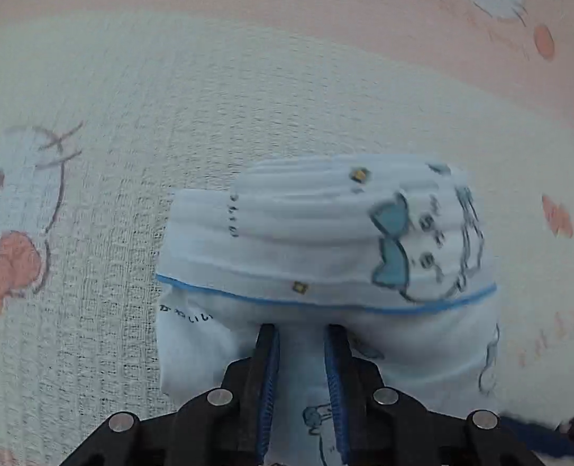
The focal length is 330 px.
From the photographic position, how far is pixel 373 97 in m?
0.181

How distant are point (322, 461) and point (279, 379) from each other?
3.4cm

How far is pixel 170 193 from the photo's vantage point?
0.127m

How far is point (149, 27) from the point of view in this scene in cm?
16.0

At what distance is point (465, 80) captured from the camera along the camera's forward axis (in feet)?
0.750

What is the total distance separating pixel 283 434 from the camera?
98 mm

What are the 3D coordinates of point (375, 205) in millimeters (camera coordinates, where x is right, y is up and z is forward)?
(27, 9, 99)

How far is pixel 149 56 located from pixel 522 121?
310mm

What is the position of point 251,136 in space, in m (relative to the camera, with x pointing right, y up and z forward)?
(-0.017, 0.045, 0.147)

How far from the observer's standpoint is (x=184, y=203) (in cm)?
11.5

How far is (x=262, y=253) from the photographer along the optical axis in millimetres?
106

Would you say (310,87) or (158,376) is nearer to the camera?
(158,376)

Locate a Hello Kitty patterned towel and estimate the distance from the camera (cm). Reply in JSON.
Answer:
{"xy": [95, 122], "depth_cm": 12.9}

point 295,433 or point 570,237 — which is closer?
point 295,433

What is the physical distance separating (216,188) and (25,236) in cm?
8.6

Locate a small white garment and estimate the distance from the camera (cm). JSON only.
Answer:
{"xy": [322, 244], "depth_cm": 10.2}

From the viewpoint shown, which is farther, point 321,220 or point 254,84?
point 254,84

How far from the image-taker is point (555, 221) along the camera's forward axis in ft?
0.654

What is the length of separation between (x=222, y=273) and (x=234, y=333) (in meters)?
0.022
